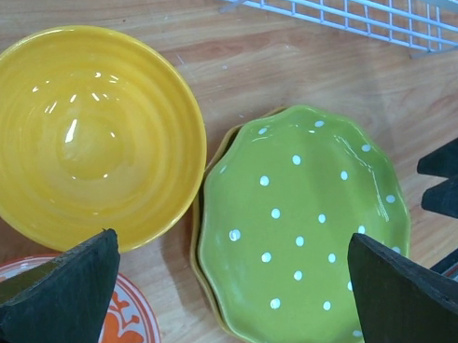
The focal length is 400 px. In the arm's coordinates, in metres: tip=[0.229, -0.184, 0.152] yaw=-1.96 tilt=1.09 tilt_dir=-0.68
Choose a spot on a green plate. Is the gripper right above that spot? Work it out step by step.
Green plate: at (302, 186)
Spot straight below the gripper: (155, 240)
Gap right in the picture ≈ 0.126 m
Gap up in the picture ≈ 0.043 m
Picture right, in the arm's axes = (cos(yaw), sin(yaw)) = (cos(-1.96), sin(-1.96)) = (-0.379, -0.925)
Picture up, in the arm's axes = (-sin(yaw), cos(yaw)) = (0.925, -0.379)
Move = gap right × picture right + gap up × picture up = 0.126 × (-0.379, -0.925) + 0.043 × (0.925, -0.379) = (-0.008, -0.133) m
Goal = tip + move = (0.229, -0.184) + (-0.008, -0.133) = (0.221, -0.317) m
Distance to move = √((-0.008)² + (-0.133)²) = 0.133 m
Lined up (within 0.02 m)? 0.133 ≥ 0.02, so no
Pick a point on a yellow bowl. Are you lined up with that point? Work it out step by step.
Yellow bowl: at (85, 126)
Spot straight below the gripper: (155, 240)
Gap right in the picture ≈ -0.038 m
Gap up in the picture ≈ 0.068 m
Picture right, in the arm's axes = (cos(yaw), sin(yaw)) = (cos(-1.96), sin(-1.96)) = (-0.379, -0.925)
Picture up, in the arm's axes = (-sin(yaw), cos(yaw)) = (0.925, -0.379)
Move = gap right × picture right + gap up × picture up = -0.038 × (-0.379, -0.925) + 0.068 × (0.925, -0.379) = (0.077, 0.009) m
Goal = tip + move = (0.229, -0.184) + (0.077, 0.009) = (0.306, -0.175) m
Distance to move = √(0.077² + 0.009²) = 0.078 m
Lined up (within 0.02 m)? 0.078 ≥ 0.02, so no
